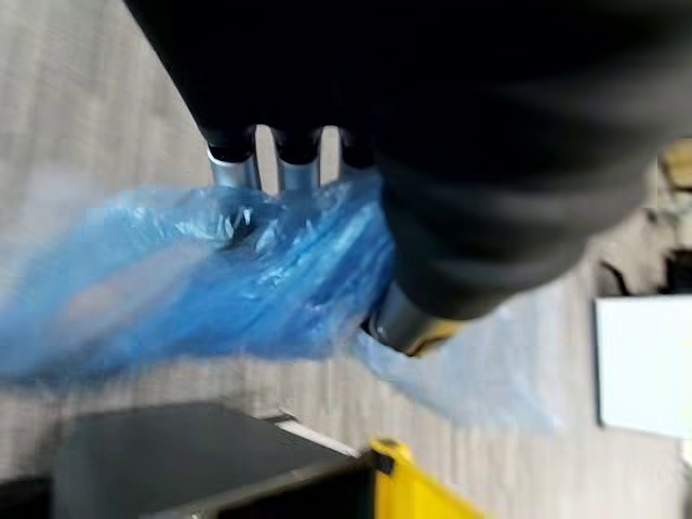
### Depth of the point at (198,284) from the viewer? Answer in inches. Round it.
5 in.

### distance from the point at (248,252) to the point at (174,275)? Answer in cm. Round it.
Roughly 3 cm.

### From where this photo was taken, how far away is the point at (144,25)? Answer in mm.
66 mm, roughly.

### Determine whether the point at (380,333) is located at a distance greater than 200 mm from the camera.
No

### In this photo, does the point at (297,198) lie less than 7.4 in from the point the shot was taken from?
Yes

